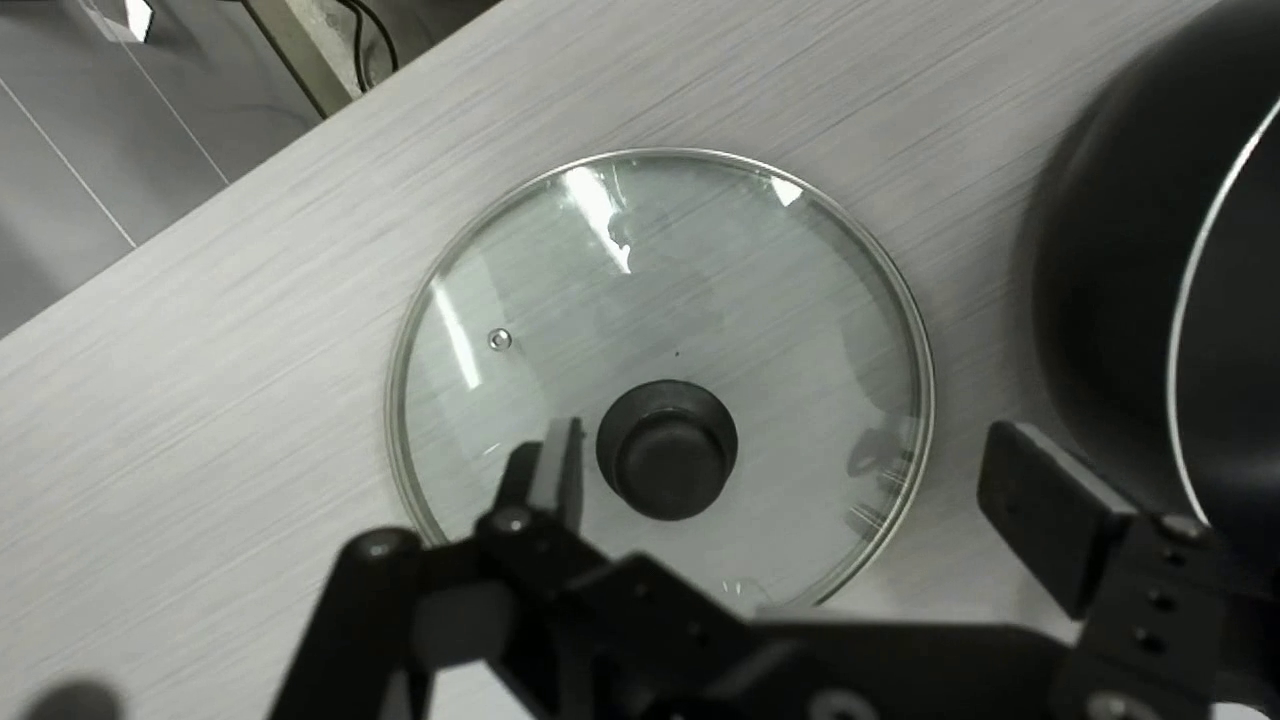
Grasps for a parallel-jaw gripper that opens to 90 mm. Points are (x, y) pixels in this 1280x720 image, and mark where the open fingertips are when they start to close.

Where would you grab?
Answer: [[574, 453], [760, 428]]

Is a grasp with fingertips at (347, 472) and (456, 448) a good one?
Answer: Yes

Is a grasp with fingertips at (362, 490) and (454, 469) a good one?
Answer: Yes

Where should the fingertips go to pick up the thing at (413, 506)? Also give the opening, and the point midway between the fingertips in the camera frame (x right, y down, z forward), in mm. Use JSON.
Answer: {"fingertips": [[379, 485], [437, 472]], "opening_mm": 29, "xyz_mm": [-114, 56, 355]}

